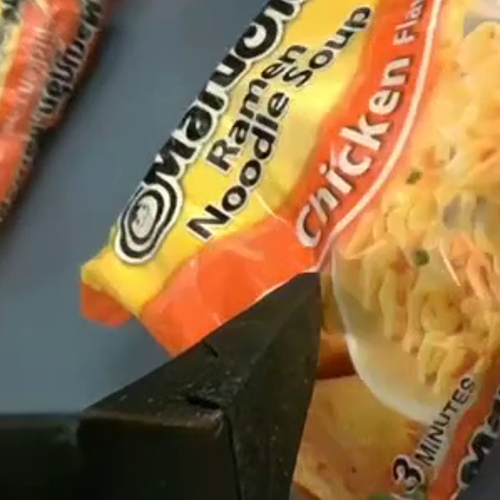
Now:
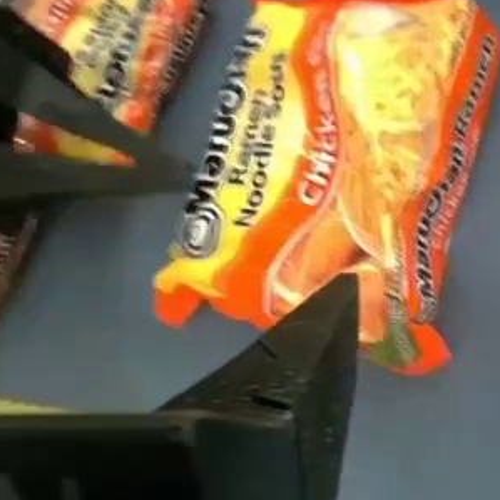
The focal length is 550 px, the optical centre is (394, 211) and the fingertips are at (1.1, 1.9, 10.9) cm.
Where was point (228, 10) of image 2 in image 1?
[132, 23]
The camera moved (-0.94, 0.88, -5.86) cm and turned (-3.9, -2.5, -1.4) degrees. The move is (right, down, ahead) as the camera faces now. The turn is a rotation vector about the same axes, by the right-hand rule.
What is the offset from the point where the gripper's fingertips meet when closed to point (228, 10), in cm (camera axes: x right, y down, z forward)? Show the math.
Same point in image 1: (132, 23)
Lens distortion: small
Without the rotation = (132, 23) rotated by (3.9, 2.5, 1.4) degrees = (160, -22)
Shift in x = 160 − 228 = -68 px
Pixels from centre = 160 − 394 = -234 px
Depth = (focal length × move right − pixels from centre × move ahead) / shift = (550 × (-0.94) − (-234) × (-5.86)) / (-68) = (-517 − 1371.24) / (-68) = -1888.24 / (-68) = 27.8 cm
Right of the camera = (x − centre x) × depth / focal length = (228 − 394) × 27.8 / 550 = -8.4 cm
Down from the camera = (y − centre y) × depth / focal length = (10 − 211) × 27.8 / 550 = -10.2 cm
Offset = (right, down, depth) − fingertips = (-8.4, -10.2, 27.8) − (1.1, 1.9, 10.9) = (-9.5, -12.1, 16.9) cm
Is that point where the fingertips would close? no
